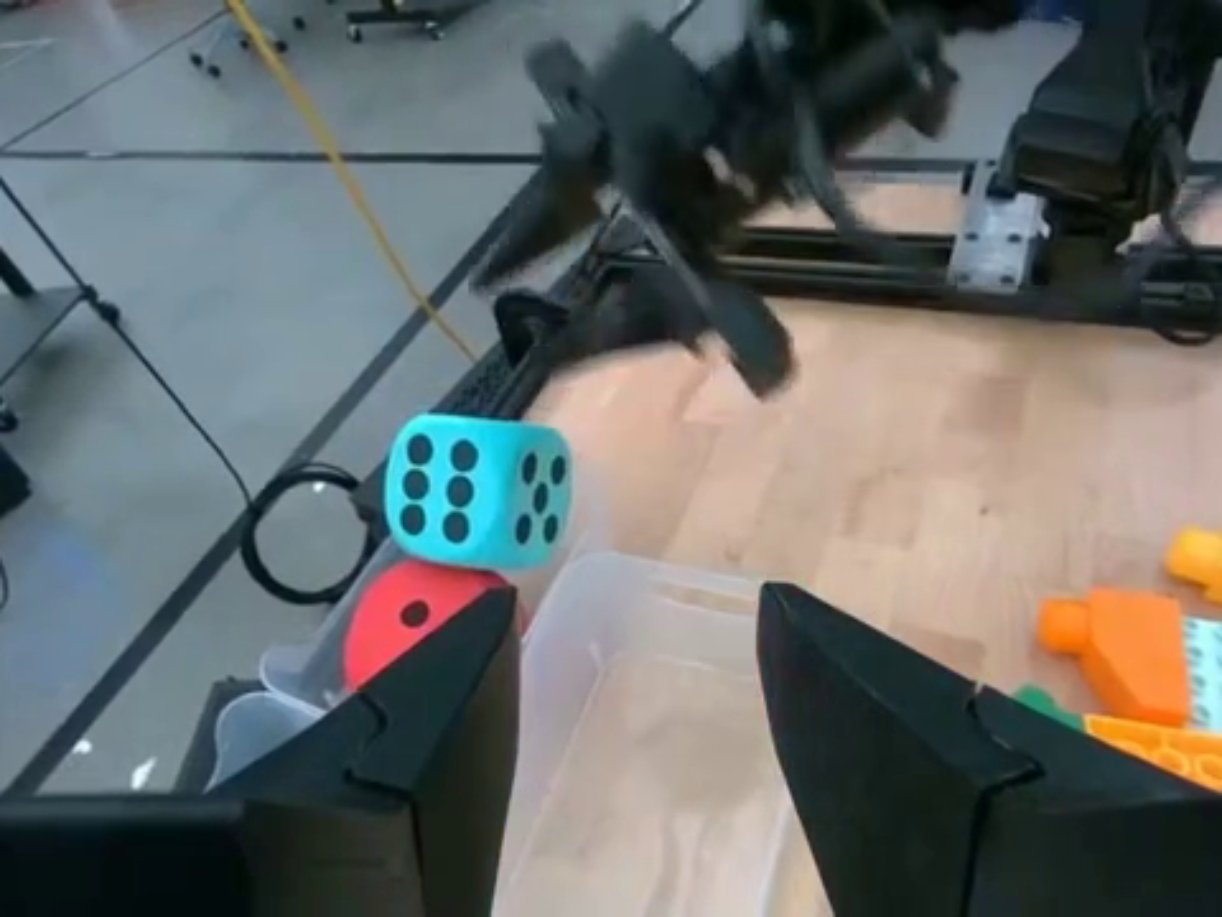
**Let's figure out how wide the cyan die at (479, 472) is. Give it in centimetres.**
11.1 cm

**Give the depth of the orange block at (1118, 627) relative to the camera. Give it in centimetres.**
39.6 cm

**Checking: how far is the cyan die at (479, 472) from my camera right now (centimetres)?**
46.1 cm

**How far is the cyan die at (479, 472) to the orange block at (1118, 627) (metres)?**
0.331 m

